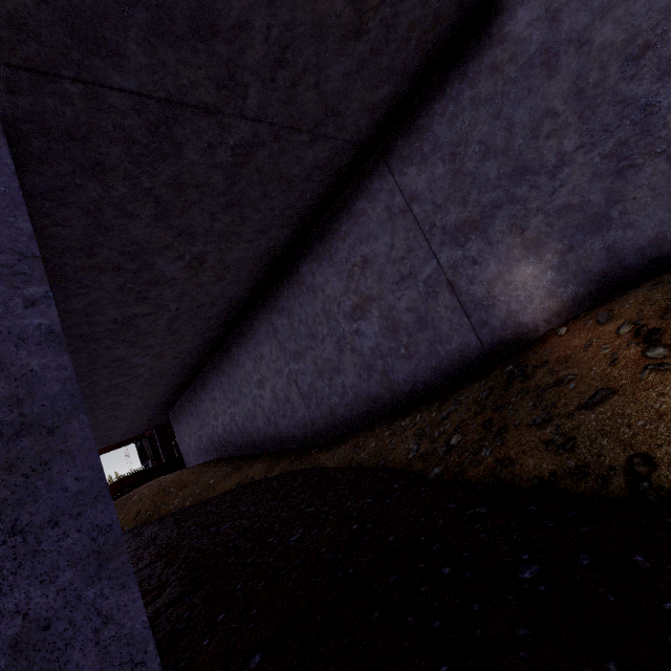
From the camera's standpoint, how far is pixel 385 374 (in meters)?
4.98

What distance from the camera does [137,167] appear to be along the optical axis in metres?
3.08

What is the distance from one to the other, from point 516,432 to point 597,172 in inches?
88.3

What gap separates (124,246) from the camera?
399 cm

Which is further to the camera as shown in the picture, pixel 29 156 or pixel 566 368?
pixel 29 156

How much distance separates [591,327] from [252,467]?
297 inches

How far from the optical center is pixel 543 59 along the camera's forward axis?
9.32 feet

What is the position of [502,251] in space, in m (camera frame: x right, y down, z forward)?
(1.70, -0.86, 3.40)

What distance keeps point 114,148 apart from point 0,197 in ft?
5.54

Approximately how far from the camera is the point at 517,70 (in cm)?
299

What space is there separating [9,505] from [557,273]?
388 centimetres

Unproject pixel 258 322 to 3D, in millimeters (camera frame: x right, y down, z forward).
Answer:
(-1733, -295, 7543)

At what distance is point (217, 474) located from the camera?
898 cm

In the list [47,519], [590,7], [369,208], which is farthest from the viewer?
[369,208]

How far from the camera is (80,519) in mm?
1225

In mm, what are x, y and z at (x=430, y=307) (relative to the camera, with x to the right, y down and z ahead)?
(1178, -345, 4164)

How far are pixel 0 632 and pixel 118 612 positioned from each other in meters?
0.31

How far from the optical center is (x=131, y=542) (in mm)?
6266

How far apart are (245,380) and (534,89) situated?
7793 millimetres

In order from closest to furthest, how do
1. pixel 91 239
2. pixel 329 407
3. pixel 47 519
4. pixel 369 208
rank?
pixel 47 519, pixel 91 239, pixel 369 208, pixel 329 407

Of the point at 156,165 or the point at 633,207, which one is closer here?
the point at 633,207

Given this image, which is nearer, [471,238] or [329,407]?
[471,238]

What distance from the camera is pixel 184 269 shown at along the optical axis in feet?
16.4
